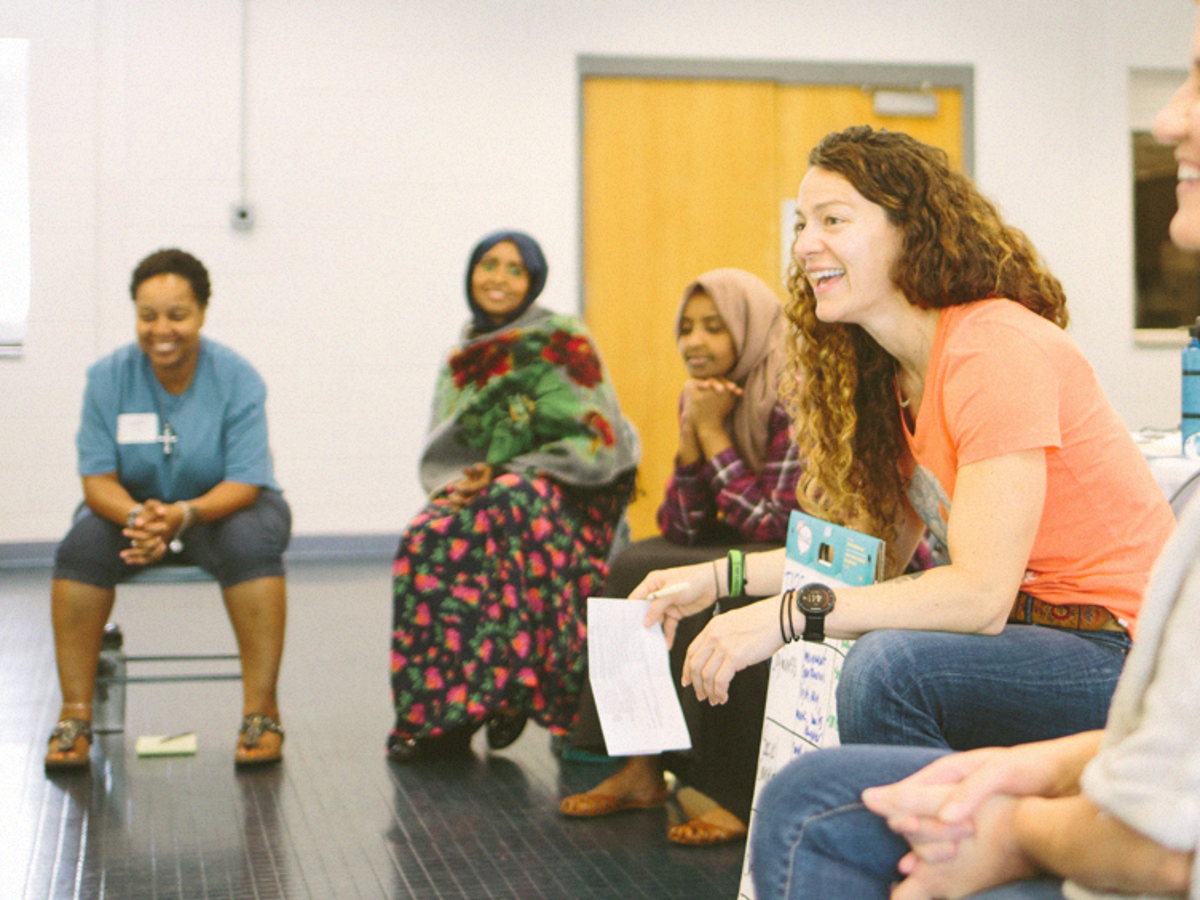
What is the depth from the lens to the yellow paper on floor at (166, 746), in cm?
298.4
